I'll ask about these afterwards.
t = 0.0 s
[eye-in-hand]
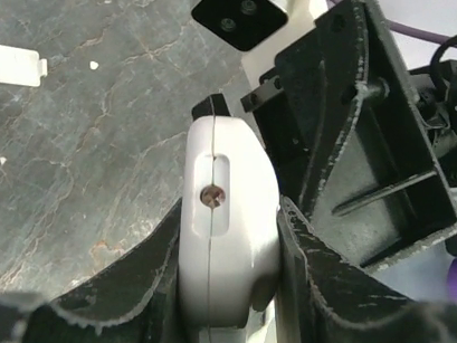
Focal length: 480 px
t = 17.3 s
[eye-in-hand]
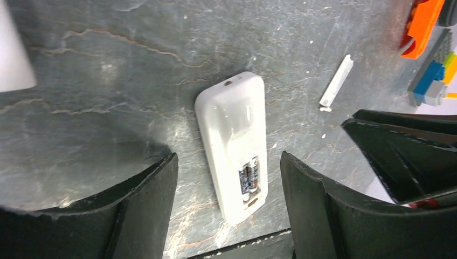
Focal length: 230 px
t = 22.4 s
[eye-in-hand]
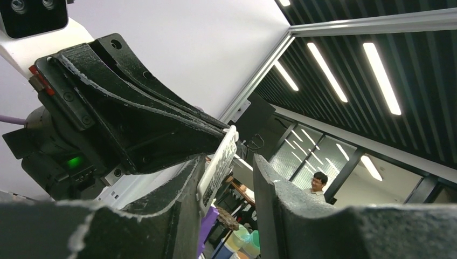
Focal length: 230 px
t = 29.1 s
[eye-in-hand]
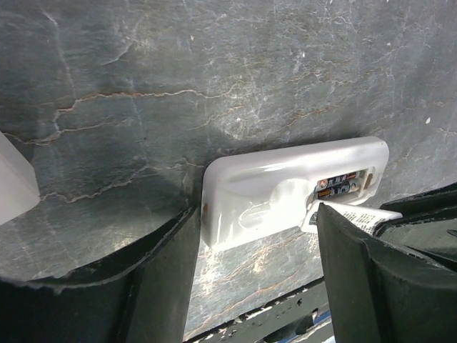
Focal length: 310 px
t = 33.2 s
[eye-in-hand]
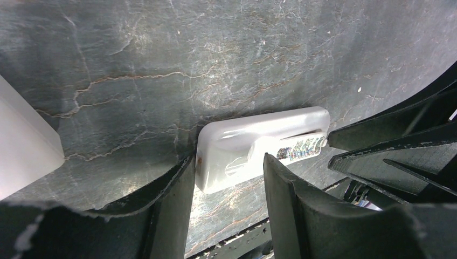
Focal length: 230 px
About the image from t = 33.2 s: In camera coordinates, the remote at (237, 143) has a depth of 0.143 m.
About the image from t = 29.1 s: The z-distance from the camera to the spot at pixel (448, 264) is 0.165 m.
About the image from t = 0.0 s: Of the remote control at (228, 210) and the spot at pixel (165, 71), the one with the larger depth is the spot at pixel (165, 71).
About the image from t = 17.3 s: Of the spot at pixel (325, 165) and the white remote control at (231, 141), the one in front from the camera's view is the white remote control at (231, 141).
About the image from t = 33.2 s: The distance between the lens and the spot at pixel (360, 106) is 0.287 m.
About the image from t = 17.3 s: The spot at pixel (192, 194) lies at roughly 0.178 m from the camera.
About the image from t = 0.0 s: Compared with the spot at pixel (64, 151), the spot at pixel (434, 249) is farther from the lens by 0.473 m.
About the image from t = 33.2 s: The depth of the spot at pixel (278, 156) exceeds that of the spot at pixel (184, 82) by 0.048 m.
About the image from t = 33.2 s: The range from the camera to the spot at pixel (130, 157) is 0.123 m.
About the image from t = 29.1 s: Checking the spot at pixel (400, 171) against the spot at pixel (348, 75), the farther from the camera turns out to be the spot at pixel (400, 171).
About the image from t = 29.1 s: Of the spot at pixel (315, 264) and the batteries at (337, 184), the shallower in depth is the batteries at (337, 184).
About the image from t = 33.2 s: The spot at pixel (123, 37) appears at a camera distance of 0.096 m.
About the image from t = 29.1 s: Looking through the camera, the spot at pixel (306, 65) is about 0.148 m away.
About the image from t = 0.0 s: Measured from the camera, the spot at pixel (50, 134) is 0.324 m away.
